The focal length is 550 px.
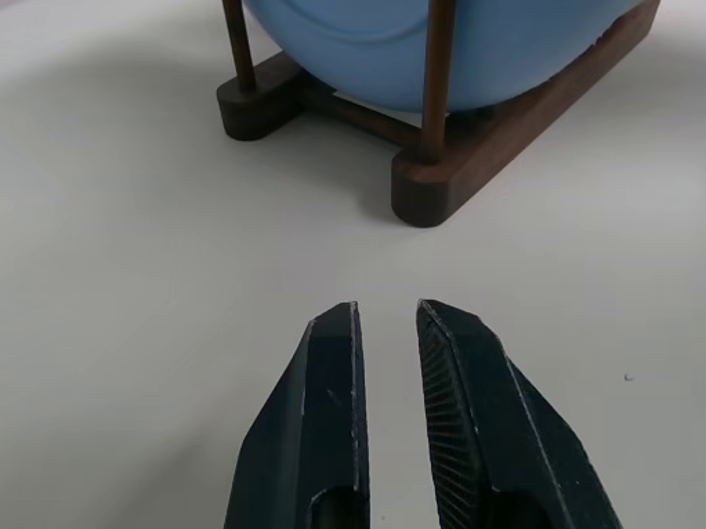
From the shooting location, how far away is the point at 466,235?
7.08 inches

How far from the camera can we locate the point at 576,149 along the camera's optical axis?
0.21 metres

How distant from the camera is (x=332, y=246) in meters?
0.18

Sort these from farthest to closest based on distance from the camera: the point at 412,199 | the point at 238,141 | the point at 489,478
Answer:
the point at 238,141
the point at 412,199
the point at 489,478

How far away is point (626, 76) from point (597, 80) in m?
0.01

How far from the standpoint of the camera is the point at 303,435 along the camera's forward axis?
0.06m

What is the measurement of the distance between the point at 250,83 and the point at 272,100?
0.41 inches

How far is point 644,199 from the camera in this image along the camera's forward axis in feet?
0.61

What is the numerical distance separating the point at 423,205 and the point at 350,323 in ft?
0.31

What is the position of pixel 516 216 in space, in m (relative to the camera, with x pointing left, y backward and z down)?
(-0.055, -0.185, -0.016)

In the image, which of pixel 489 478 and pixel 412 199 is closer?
pixel 489 478

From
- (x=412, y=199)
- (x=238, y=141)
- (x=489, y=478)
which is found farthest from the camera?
(x=238, y=141)

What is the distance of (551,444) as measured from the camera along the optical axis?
0.06m

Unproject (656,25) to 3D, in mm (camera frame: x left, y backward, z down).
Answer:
(-148, -267, -117)

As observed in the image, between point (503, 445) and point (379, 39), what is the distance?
5.21 inches

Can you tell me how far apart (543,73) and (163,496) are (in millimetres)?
155

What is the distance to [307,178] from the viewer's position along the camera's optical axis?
0.21m

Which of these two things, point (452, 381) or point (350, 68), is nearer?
point (452, 381)

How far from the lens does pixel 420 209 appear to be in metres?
0.17

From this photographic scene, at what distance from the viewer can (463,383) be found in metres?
0.07

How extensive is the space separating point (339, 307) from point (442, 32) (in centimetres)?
8.3

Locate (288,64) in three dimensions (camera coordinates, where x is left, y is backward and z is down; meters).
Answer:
(0.026, -0.218, -0.081)
